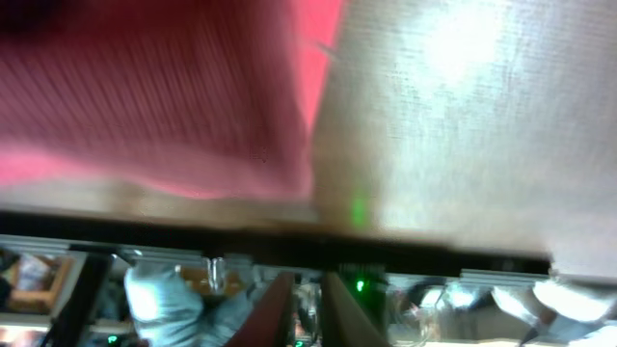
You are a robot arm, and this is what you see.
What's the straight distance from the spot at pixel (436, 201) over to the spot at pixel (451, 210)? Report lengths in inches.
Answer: 0.8
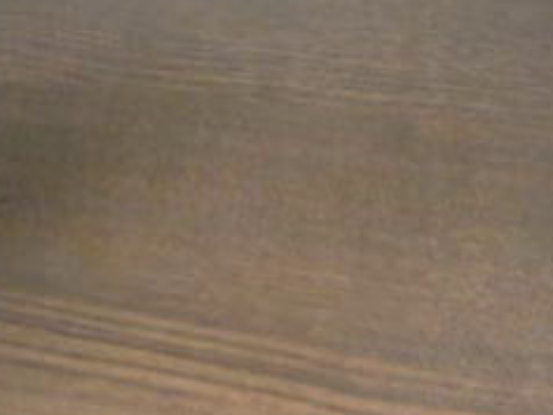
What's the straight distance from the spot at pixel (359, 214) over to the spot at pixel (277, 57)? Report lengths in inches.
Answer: 4.4
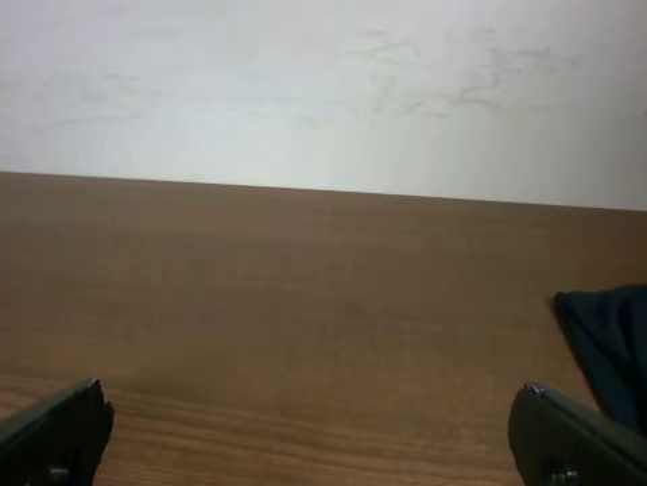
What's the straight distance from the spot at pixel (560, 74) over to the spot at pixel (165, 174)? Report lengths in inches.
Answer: 21.3
